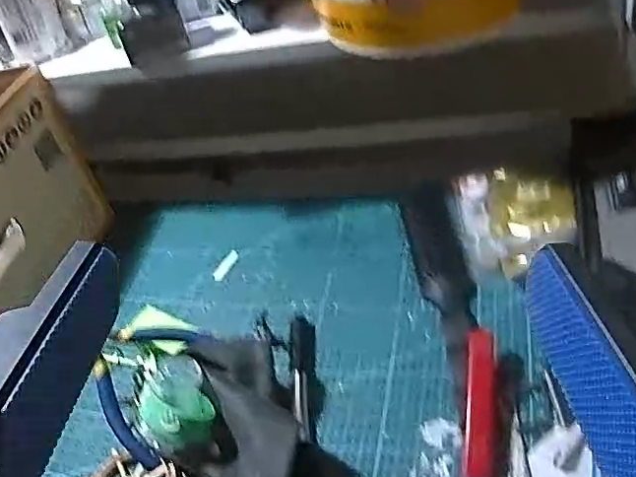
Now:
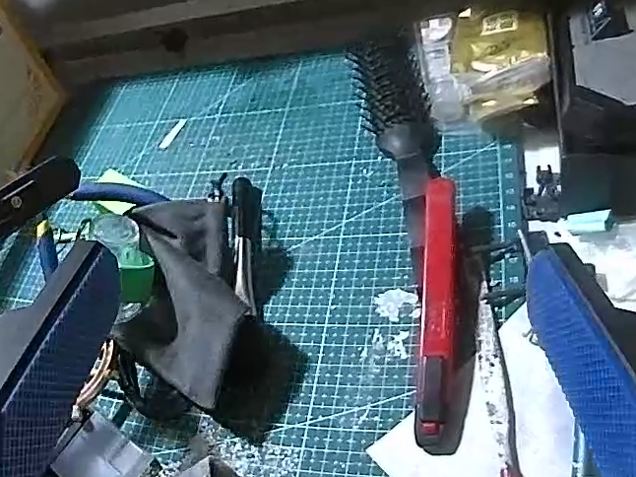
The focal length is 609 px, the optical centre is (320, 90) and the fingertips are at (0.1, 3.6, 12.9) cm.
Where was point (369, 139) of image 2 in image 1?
[413, 287]
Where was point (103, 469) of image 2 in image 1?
out of view
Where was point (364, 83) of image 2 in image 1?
[408, 234]
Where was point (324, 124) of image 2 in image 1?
[371, 270]
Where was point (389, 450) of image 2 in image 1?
out of view
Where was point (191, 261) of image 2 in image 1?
[245, 389]
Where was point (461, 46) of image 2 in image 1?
[498, 208]
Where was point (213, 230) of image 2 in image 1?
[260, 360]
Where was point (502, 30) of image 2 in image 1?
[536, 196]
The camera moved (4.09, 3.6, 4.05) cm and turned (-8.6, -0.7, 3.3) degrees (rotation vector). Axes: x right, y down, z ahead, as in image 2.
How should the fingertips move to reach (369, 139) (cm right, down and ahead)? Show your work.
In image 1: (413, 287)
Lens distortion: too large to triangulate
Depth ≈ 34.0 cm
Right of the camera = (x - centre x) · depth / focal length = (369 - 320) · 34.0 / 609 = 2.7 cm
Down from the camera = (y - centre y) · depth / focal length = (139 - 90) · 34.0 / 609 = 2.7 cm
From the fingertips = (right, down, depth) - fingertips = (2.7, 2.7, 34.0) - (0.1, 3.6, 12.9) = (2.6, -0.9, 21.1) cm
Would the fingertips close on that exact spot? no
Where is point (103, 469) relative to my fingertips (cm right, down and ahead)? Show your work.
In image 1: out of view, so can't triangulate
Depth ≈ 21.5 cm
Right of the camera ≈ -9.4 cm
Down from the camera ≈ 16.5 cm
From the fingertips = (right, down, depth) - fingertips = (-9.4, 16.5, 21.5) - (0.1, 3.6, 12.9) = (-9.5, 12.9, 8.6) cm
Would the fingertips close on that exact spot? no
